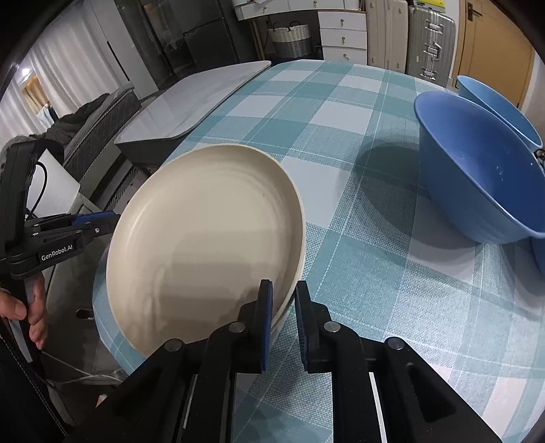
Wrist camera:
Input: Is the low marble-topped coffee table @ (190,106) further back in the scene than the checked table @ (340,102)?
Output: Yes
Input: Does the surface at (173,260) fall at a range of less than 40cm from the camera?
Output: Yes
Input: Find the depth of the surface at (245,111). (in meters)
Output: Roughly 0.299m.
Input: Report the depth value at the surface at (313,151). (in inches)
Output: Its depth is about 8.9in.
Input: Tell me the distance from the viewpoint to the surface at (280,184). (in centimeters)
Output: 16.3cm, roughly.
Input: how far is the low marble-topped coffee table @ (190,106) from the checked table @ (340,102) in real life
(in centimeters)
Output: Estimated: 54.1cm.
